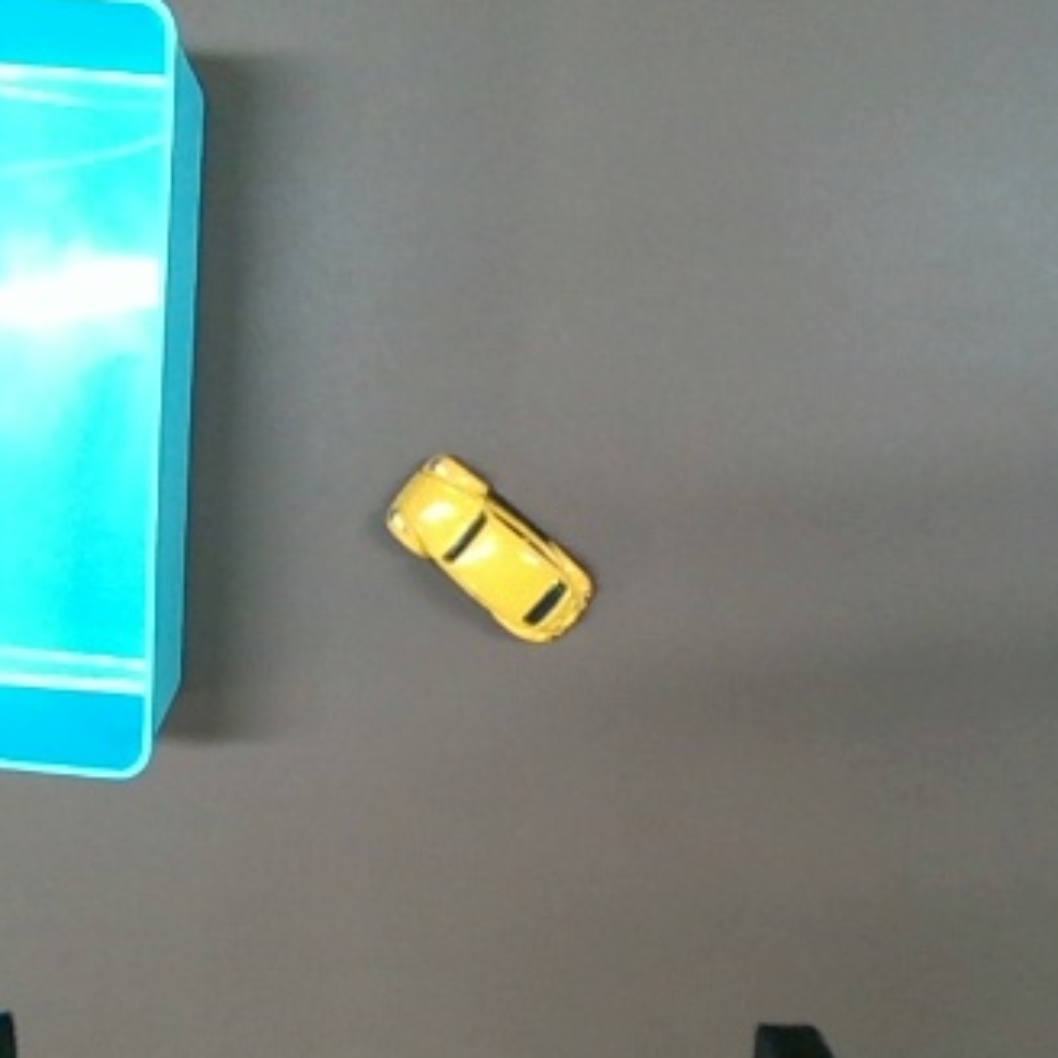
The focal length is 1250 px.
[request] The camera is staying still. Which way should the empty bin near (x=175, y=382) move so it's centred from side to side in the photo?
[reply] Right
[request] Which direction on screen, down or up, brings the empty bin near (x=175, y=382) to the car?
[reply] Down
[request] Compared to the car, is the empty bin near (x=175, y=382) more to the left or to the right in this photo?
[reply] Left
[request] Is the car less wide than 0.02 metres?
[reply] No
